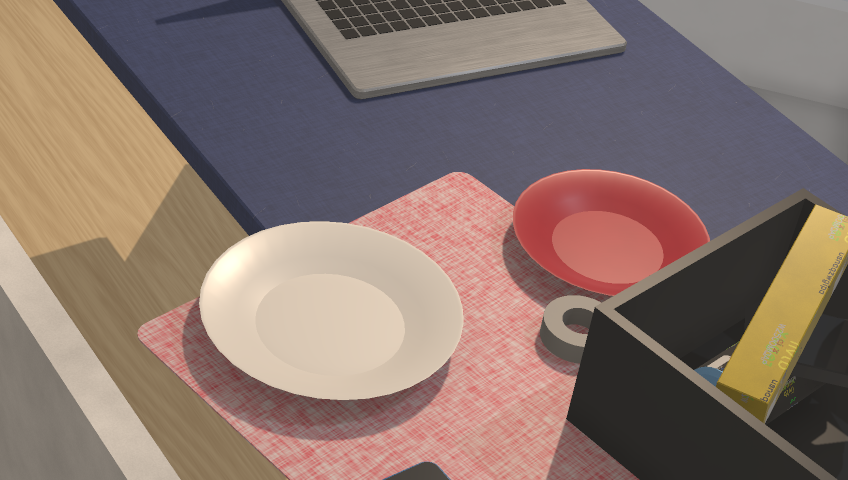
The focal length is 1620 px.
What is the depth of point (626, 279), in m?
1.417
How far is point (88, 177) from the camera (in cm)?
272.3
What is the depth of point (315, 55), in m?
1.640
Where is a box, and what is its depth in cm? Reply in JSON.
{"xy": [787, 314], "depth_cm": 120.8}
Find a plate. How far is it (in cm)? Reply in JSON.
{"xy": [331, 310], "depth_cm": 133.9}
